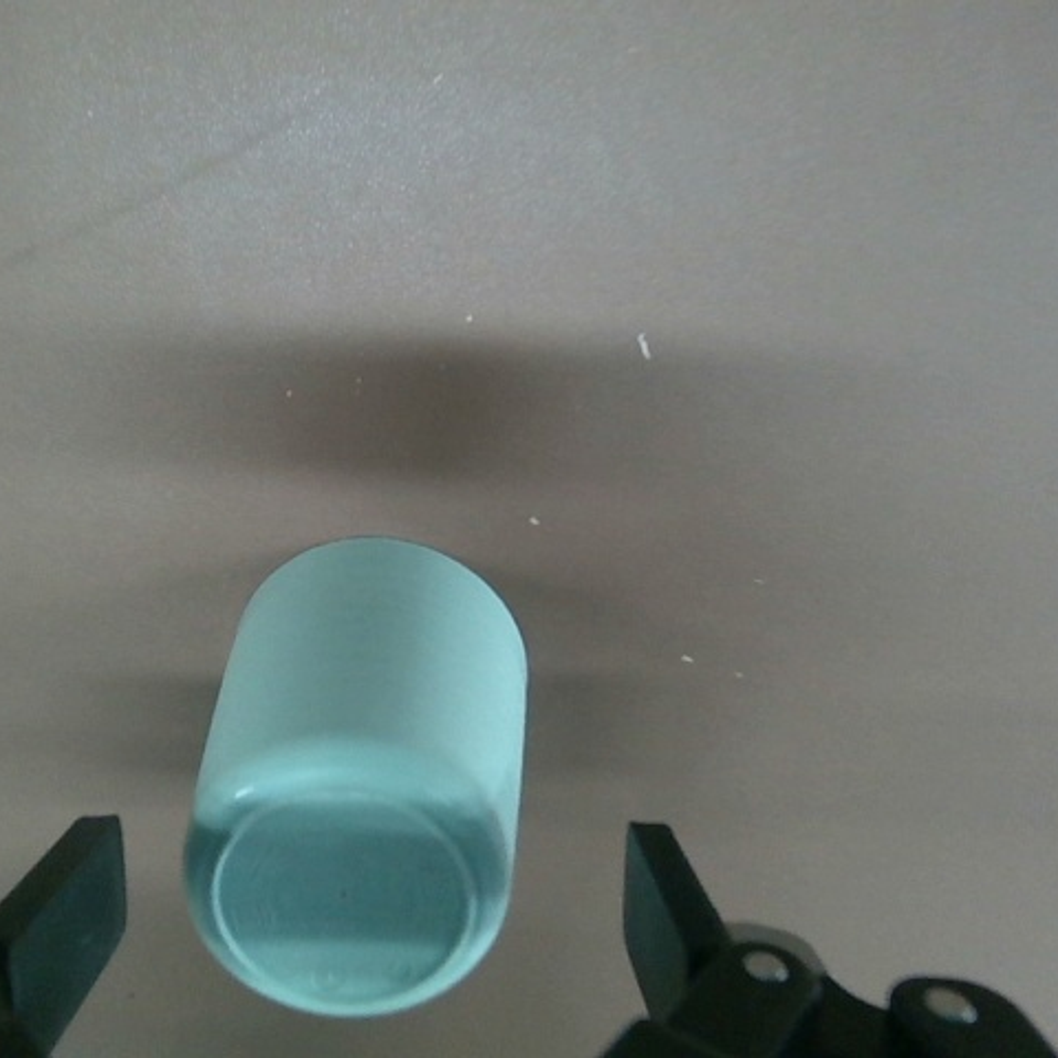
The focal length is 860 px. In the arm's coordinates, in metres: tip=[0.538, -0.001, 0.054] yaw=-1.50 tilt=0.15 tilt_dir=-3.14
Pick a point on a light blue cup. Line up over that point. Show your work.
Light blue cup: pixel (353, 832)
Spot straight below the gripper: (383, 842)
Gap right in the image ≈ -0.003 m
Gap up in the image ≈ 0.020 m
Image right, in the arm's axes = (cos(yaw), sin(yaw)) = (cos(-1.50), sin(-1.50)) = (0.071, -0.997)
Image up, in the arm's axes = (-sin(yaw), cos(yaw)) = (0.997, 0.071)
Move = gap right × image right + gap up × image up = -0.003 × (0.071, -0.997) + 0.020 × (0.997, 0.071) = (0.020, 0.004) m
Goal = tip + move = (0.538, -0.001) + (0.020, 0.004) = (0.558, 0.003) m
Distance to move = √(0.020² + 0.004²) = 0.02040 m
Lined up before moving (within 0.02 m)? 0.02040 ≥ 0.02, so no
